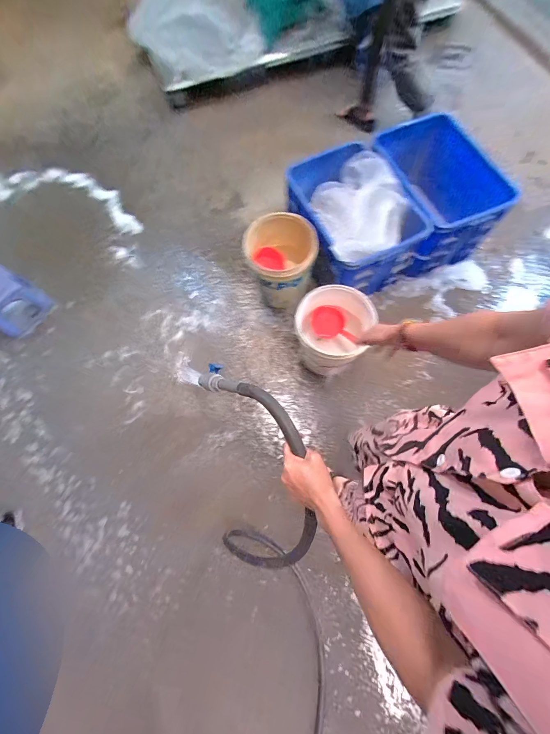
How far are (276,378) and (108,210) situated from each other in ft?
4.841

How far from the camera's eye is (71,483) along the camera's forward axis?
4.165 feet

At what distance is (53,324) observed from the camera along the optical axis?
60.45 inches

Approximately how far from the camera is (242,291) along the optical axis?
1.548 m

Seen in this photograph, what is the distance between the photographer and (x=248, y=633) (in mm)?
1110

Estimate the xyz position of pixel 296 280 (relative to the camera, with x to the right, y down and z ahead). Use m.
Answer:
(0.091, -0.370, 1.257)

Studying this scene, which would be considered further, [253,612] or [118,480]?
[118,480]

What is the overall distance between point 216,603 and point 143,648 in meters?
0.288

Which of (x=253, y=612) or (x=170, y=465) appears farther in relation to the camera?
(x=170, y=465)

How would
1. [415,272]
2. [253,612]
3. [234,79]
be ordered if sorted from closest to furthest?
[253,612]
[415,272]
[234,79]

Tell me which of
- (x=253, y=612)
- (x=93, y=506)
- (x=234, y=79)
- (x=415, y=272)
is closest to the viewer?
(x=253, y=612)

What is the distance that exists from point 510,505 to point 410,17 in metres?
1.722

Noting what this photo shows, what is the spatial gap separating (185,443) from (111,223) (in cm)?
139.6

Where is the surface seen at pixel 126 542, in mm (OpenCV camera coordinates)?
(-606, 714, 1194)

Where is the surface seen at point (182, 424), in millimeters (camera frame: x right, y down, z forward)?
(-430, 267, 1368)

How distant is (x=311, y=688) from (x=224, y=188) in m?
2.219

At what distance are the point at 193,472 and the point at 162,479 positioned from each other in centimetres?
14.8

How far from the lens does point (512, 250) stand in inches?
61.77

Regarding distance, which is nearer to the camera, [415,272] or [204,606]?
[204,606]

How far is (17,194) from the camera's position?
169.6cm

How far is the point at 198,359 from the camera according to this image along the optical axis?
140.0 centimetres

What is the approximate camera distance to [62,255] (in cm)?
185.4

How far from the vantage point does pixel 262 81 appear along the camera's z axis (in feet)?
5.704
